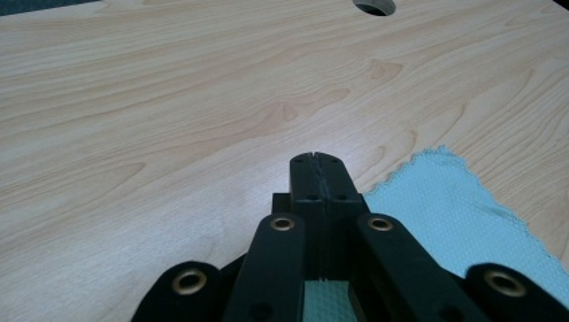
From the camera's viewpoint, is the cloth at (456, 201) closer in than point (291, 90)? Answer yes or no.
yes
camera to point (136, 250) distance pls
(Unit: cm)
15.4
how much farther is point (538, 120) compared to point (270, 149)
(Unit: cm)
5.4
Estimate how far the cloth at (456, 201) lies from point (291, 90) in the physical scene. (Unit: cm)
14.4
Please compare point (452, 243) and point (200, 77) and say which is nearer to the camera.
point (452, 243)
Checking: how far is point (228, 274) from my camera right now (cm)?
6.5
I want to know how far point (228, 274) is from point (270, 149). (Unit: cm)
13.8
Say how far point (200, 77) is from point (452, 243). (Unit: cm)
21.1
